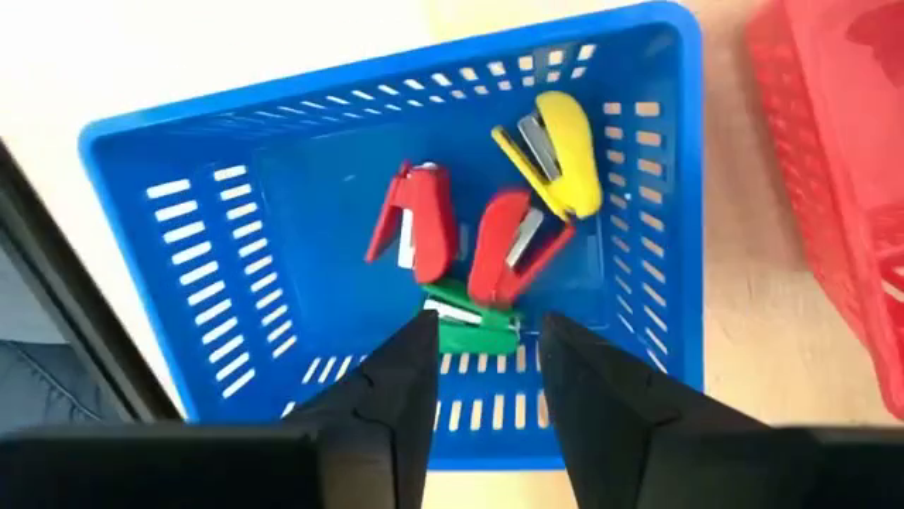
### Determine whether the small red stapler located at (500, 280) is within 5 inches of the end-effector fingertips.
Yes

